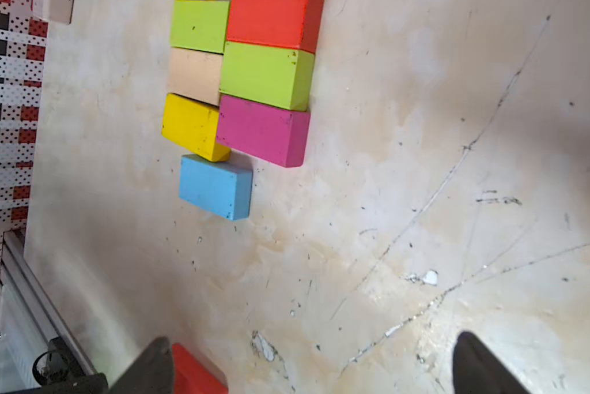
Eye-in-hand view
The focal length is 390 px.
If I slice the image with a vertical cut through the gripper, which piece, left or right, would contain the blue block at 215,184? left
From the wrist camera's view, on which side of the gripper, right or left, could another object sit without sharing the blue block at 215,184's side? right
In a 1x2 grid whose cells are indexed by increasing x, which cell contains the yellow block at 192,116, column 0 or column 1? column 0
